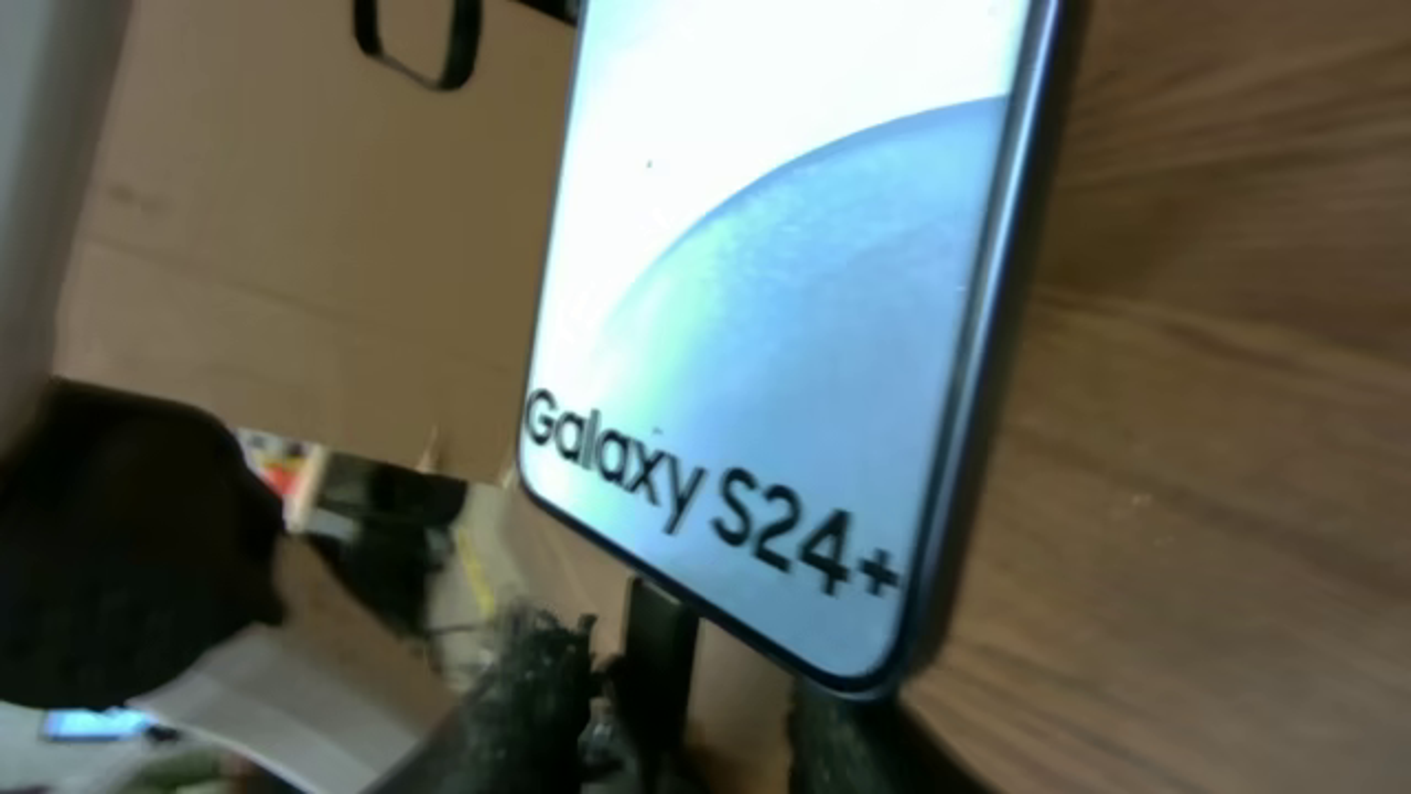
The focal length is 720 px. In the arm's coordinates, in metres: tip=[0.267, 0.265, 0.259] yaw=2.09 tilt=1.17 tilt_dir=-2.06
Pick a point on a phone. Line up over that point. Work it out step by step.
Phone: at (810, 135)
Where the gripper would land: (1319, 721)
Error right in the image ≈ 0.043 m, ignoring height (the point only appears left of the landing spot because of the viewpoint)
Error up in the image ≈ 0.047 m
Image right, in the arm's axes = (cos(yaw), sin(yaw)) = (cos(2.09), sin(2.09)) = (-0.496, 0.868)
Image up, in the arm's axes = (-sin(yaw), cos(yaw)) = (-0.868, -0.496)
Move = error right × image right + error up × image up = 0.043 × (-0.496, 0.868) + 0.047 × (-0.868, -0.496) = (-0.062, 0.014) m
New position = tip + move = (0.267, 0.265) + (-0.062, 0.014) = (0.205, 0.279) m
Distance to move = √((-0.062)² + 0.014²) = 0.064 m
Lined up already (within 0.02 m)? 0.064 ≥ 0.02, so no
